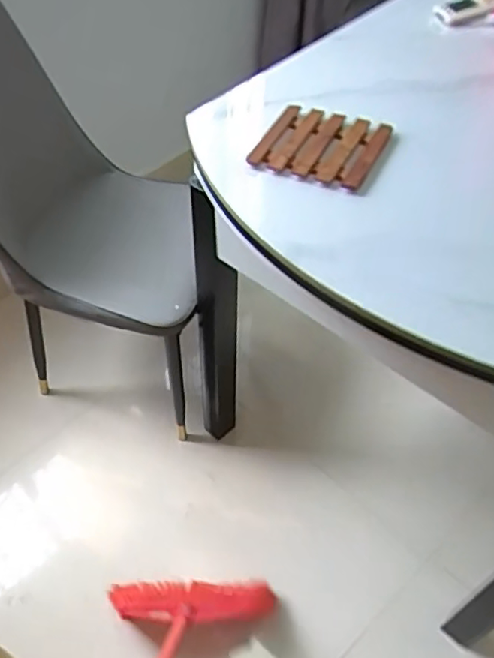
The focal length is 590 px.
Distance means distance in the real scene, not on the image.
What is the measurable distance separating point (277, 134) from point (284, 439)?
36.33 inches

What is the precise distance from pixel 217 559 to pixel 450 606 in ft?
1.526

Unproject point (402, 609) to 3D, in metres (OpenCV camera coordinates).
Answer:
(0.307, 0.561, 1.169)

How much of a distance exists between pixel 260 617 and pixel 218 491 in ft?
0.996

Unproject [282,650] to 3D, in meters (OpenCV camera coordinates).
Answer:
(0.071, 0.641, 1.135)

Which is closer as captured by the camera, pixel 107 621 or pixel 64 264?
pixel 107 621

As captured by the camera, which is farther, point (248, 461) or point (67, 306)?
point (248, 461)

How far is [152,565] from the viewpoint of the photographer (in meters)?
1.218

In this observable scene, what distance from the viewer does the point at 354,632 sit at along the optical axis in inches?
45.32

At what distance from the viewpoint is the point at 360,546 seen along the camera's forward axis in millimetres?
1245

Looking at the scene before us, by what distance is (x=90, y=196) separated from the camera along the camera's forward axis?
4.582 feet

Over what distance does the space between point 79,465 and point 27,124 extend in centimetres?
77.3

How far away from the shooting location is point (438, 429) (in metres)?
1.472

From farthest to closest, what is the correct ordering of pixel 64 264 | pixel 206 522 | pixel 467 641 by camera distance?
pixel 64 264
pixel 206 522
pixel 467 641

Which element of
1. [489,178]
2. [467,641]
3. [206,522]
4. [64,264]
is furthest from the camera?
[64,264]

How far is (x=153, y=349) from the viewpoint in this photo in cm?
146.8

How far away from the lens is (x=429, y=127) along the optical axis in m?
0.947

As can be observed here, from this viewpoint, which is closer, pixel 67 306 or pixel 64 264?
pixel 67 306

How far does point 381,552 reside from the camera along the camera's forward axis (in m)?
1.235

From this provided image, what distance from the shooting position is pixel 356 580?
1201 mm

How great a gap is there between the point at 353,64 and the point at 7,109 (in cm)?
71.1

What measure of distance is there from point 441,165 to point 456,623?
0.814m

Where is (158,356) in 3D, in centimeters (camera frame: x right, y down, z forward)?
(-22.7, 7.2, 147.7)
